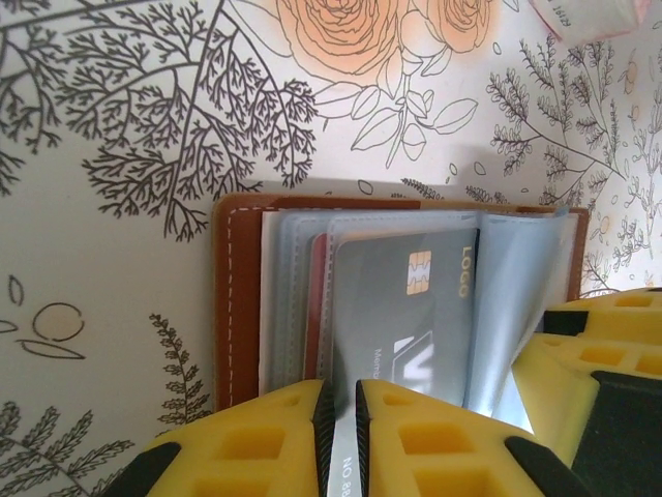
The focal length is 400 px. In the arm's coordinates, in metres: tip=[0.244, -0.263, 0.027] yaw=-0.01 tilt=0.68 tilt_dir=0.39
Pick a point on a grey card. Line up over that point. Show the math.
Grey card: at (398, 312)
Going straight down, the gripper lands at: (337, 393)
Error right in the image: about 0.019 m
Error up in the image: about 0.016 m
Image right, in the arm's axes = (cos(yaw), sin(yaw)) = (cos(-0.01), sin(-0.01)) = (1.000, -0.010)
Image up, in the arm's axes = (-sin(yaw), cos(yaw)) = (0.010, 1.000)
Move = error right * image right + error up * image up = 0.019 * (1.000, -0.010) + 0.016 * (0.010, 1.000) = (0.019, 0.016) m
Goal = tip + move = (0.244, -0.263) + (0.019, 0.016) = (0.263, -0.247) m
Length of the move = sqrt(0.019^2 + 0.016^2) = 0.025 m
Lined up before moving (within 0.02 m)? 0.025 >= 0.02, so no
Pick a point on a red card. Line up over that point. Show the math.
Red card: at (316, 300)
Going straight down, the gripper lands at: (337, 393)
Error right in the image: about -0.004 m
Error up in the image: about 0.024 m
Image right, in the arm's axes = (cos(yaw), sin(yaw)) = (cos(-0.01), sin(-0.01)) = (1.000, -0.010)
Image up, in the arm's axes = (-sin(yaw), cos(yaw)) = (0.010, 1.000)
Move = error right * image right + error up * image up = -0.004 * (1.000, -0.010) + 0.024 * (0.010, 1.000) = (-0.004, 0.024) m
Goal = tip + move = (0.244, -0.263) + (-0.004, 0.024) = (0.240, -0.239) m
Length of the move = sqrt((-0.004)^2 + 0.024^2) = 0.024 m
Lined up before moving (within 0.02 m)? 0.024 >= 0.02, so no
